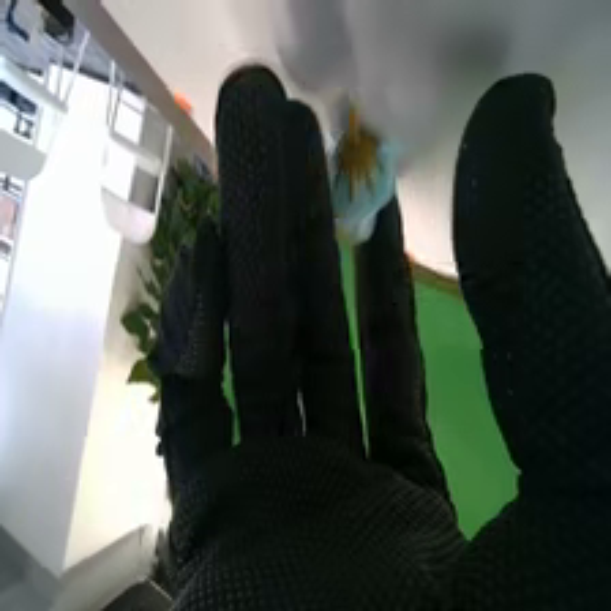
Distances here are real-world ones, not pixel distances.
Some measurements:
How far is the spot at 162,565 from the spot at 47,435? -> About 152 cm
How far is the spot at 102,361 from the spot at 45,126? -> About 125 cm
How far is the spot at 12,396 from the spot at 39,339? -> About 36 cm
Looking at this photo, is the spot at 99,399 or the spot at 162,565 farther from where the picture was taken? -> The spot at 162,565
